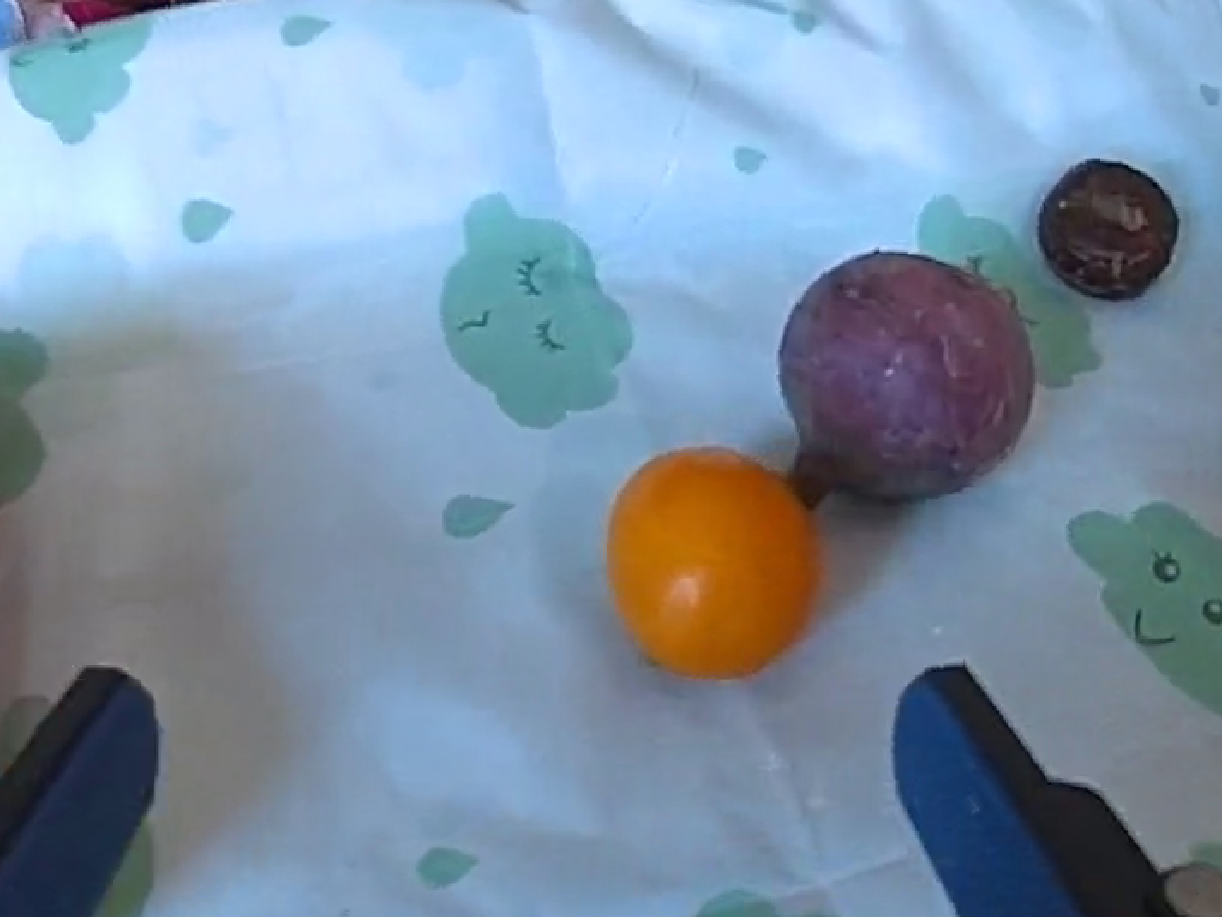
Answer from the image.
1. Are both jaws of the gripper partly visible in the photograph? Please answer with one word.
Yes
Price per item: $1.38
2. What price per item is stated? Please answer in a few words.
$1.38 per item
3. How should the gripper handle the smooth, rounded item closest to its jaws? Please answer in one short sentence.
It should close slowly around the item's sides with light pressure, so that it is neither bruised nor sent rolling.
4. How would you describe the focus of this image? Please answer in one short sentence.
The image is somewhat soft, with fine details slightly blurred.
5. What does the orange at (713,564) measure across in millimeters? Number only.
36
